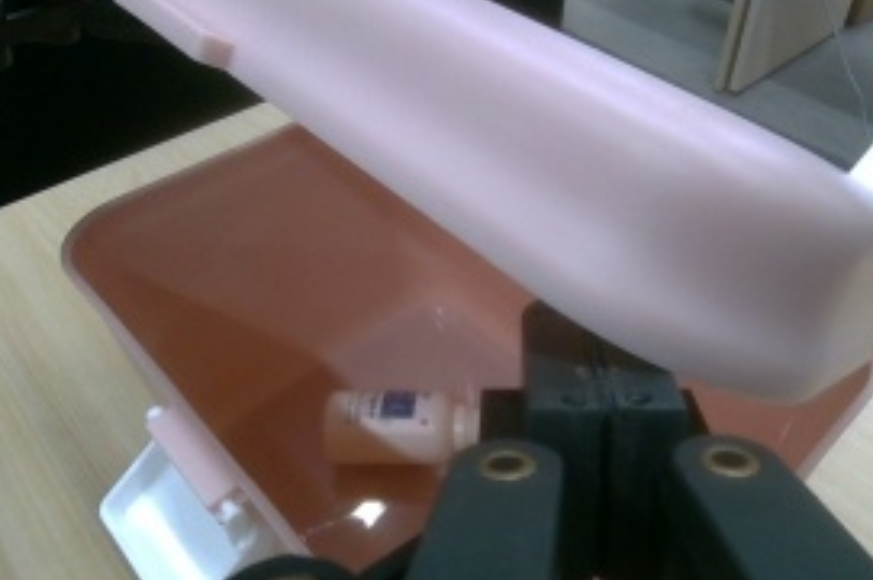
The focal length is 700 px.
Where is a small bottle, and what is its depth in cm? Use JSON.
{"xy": [388, 426], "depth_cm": 29.4}
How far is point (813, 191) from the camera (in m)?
0.073
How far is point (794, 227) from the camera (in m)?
0.073
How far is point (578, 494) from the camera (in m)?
0.076
